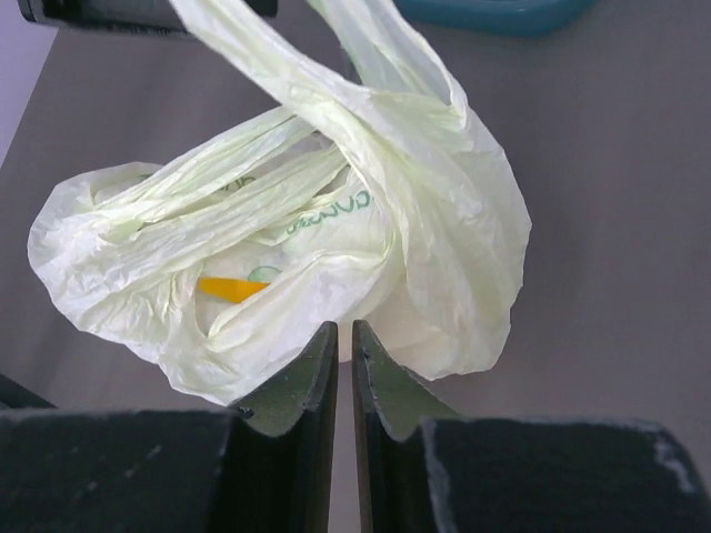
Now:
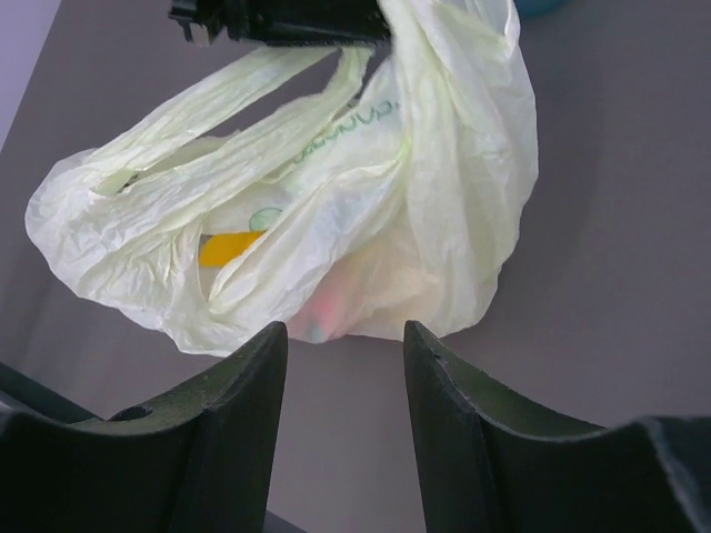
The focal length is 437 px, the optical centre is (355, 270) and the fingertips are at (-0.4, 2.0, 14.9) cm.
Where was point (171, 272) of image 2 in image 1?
[169, 308]
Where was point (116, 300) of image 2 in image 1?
[114, 334]
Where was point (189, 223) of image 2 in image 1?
[190, 266]
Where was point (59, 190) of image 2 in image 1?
[67, 231]
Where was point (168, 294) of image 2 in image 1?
[165, 330]
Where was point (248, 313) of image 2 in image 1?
[241, 358]
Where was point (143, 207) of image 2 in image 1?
[148, 252]
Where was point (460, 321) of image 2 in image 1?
[472, 366]
